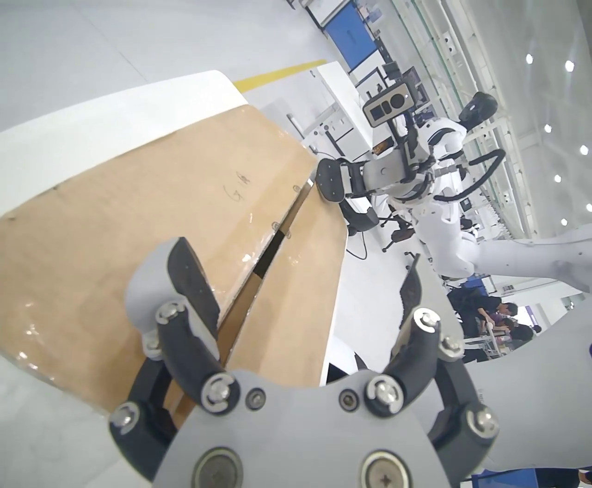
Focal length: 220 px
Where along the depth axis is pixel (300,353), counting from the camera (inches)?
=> 7.4
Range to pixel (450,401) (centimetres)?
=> 6.8
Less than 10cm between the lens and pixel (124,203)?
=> No.
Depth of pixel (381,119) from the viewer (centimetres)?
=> 29.6
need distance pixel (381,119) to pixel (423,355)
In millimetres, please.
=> 314
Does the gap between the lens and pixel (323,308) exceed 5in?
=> Yes.
